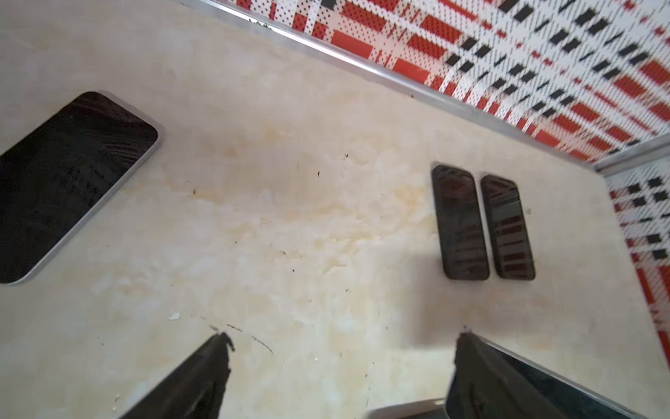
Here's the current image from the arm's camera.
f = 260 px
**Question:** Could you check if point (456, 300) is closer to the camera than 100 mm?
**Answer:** nope

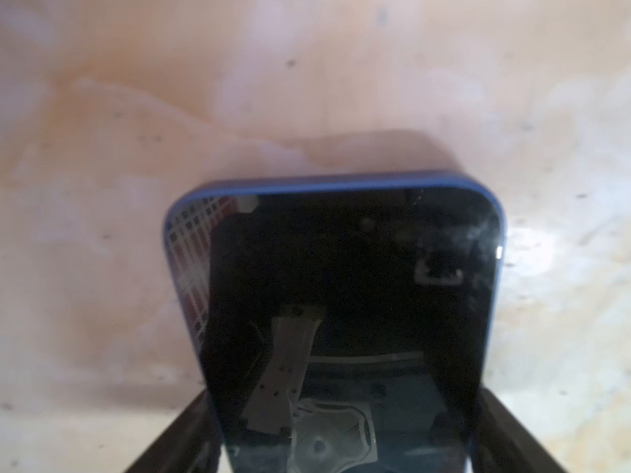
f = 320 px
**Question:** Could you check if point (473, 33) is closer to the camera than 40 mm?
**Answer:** nope

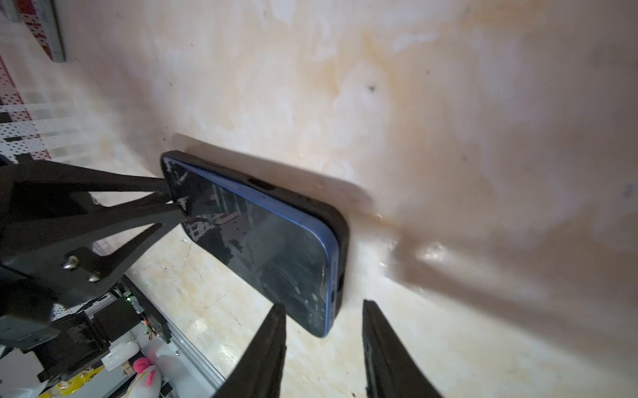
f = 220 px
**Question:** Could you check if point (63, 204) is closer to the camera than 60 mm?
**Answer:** nope

